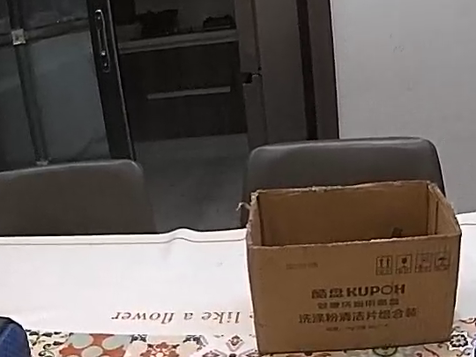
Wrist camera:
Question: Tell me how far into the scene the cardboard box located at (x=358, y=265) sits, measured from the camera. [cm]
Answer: 55.7

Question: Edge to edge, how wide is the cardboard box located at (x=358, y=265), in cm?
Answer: 22.6

